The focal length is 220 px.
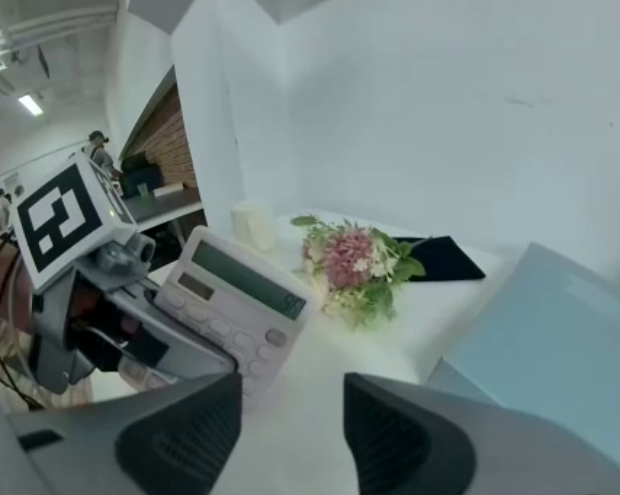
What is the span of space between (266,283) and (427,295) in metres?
0.242

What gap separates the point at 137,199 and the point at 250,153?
1.659m

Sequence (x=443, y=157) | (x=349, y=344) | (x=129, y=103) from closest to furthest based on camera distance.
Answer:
1. (x=349, y=344)
2. (x=443, y=157)
3. (x=129, y=103)

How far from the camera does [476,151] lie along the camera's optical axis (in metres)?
0.356

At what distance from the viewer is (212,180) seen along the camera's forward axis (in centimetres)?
75.4

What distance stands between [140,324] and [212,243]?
6.9 centimetres

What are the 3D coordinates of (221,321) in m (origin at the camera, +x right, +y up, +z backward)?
(-0.060, -0.050, -0.134)

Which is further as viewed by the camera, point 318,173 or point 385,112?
point 318,173

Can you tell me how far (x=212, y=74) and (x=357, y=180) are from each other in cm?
51.7

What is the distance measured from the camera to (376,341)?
0.222 m

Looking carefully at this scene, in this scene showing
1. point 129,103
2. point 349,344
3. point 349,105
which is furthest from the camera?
point 129,103

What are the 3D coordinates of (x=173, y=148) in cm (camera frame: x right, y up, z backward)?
(-108.9, 82.7, -150.3)

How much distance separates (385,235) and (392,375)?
17.1 centimetres

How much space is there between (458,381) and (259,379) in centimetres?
14.9

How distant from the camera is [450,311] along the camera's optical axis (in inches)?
9.84

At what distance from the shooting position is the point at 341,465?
0.385ft

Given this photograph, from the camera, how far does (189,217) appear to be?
1.871m

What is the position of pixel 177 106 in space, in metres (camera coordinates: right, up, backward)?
(-0.861, 0.969, -1.181)

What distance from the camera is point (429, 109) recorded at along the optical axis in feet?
1.262

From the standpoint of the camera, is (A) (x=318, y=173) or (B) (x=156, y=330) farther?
(A) (x=318, y=173)

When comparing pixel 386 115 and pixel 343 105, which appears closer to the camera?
pixel 386 115

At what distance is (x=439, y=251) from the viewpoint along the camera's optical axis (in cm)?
36.9

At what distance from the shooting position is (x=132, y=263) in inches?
4.96
